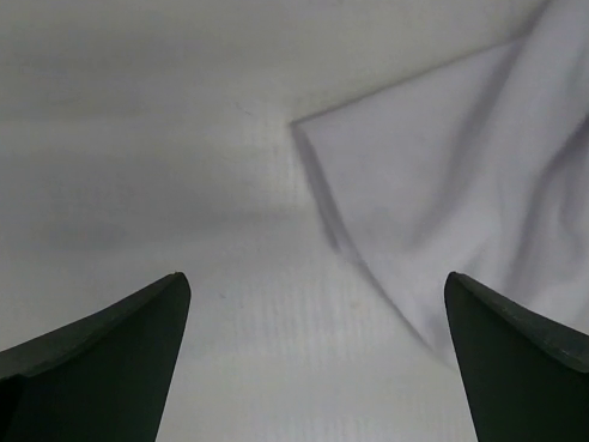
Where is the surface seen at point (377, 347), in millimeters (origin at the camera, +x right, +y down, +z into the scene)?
(44, 67, 246)

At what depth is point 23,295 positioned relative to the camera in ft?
0.673

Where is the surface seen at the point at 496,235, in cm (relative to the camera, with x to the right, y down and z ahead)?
(11.1, 0.8, 25.2)

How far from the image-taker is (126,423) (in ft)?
0.341

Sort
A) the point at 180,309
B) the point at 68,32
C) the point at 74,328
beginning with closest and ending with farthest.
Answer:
the point at 74,328
the point at 180,309
the point at 68,32

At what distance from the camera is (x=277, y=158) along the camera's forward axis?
0.220 meters

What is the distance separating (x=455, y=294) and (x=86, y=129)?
0.160m

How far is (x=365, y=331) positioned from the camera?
0.797 feet

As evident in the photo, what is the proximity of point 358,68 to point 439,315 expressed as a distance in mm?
136

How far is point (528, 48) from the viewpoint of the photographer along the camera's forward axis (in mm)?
240

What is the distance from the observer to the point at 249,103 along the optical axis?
0.213 m

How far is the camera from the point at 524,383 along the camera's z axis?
89mm

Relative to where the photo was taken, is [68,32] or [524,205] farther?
[524,205]

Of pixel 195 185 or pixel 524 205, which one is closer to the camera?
pixel 195 185

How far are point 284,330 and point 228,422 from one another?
0.054 m

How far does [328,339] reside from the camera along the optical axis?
23.9 centimetres

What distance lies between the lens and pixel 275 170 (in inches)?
8.68

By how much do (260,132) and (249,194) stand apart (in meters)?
0.029

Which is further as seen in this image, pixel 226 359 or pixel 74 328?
pixel 226 359

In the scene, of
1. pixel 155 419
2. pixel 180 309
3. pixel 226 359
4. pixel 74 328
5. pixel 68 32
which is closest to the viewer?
pixel 74 328

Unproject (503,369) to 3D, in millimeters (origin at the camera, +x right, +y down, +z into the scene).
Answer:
(46, 33, 100)

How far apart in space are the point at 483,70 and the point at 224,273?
6.51 inches

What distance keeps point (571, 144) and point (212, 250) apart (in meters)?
0.204
